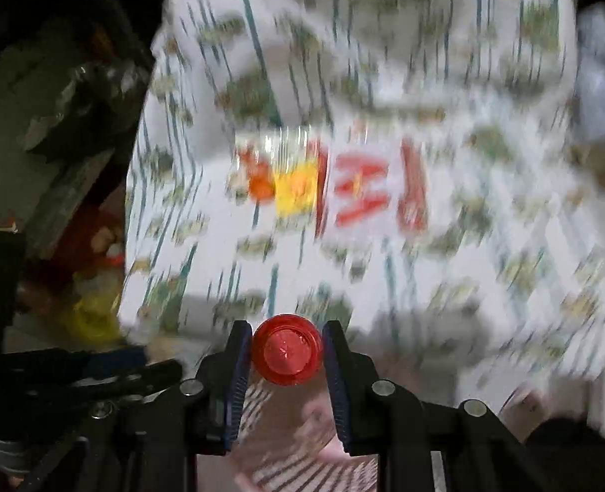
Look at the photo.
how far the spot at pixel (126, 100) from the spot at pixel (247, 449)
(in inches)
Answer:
distance from the spot at pixel (126, 100) to the spot at pixel (247, 449) is roughly 24.6 in
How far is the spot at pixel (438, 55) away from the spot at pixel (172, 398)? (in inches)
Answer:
The actual distance between the spot at pixel (438, 55) and the spot at pixel (172, 398) is close to 17.0 in.
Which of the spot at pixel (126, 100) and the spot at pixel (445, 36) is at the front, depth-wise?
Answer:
Looking at the spot at pixel (126, 100) and the spot at pixel (445, 36), what sits nearer the lens is the spot at pixel (445, 36).
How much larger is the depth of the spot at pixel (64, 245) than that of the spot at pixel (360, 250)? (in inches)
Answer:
The difference in camera distance, the spot at pixel (64, 245) minus the spot at pixel (360, 250), is 8.1 in.
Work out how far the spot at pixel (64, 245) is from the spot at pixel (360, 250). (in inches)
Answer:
From the spot at pixel (64, 245) to the spot at pixel (360, 250) it is 22.3 in.
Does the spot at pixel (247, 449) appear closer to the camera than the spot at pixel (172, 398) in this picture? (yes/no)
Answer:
No
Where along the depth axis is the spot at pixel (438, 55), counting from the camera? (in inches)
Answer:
By my estimate, the spot at pixel (438, 55) is 12.4 in from the camera.
